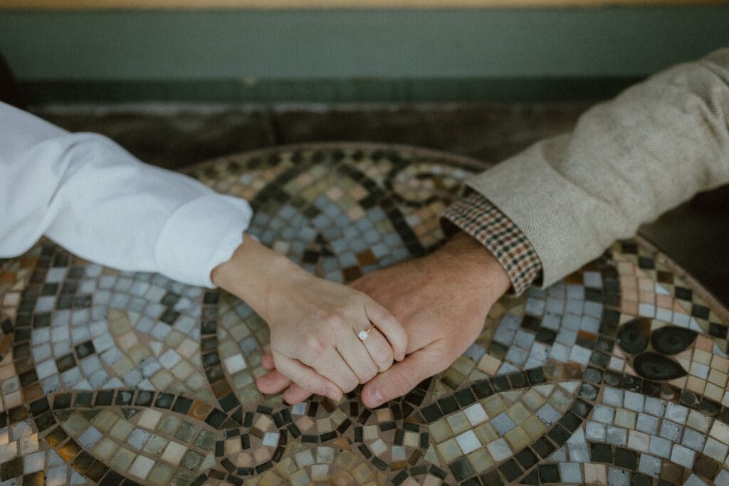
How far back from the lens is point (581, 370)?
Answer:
57.6 cm
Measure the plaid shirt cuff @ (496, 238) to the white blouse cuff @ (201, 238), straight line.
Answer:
24.0 cm
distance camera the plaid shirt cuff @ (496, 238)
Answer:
61.8 cm
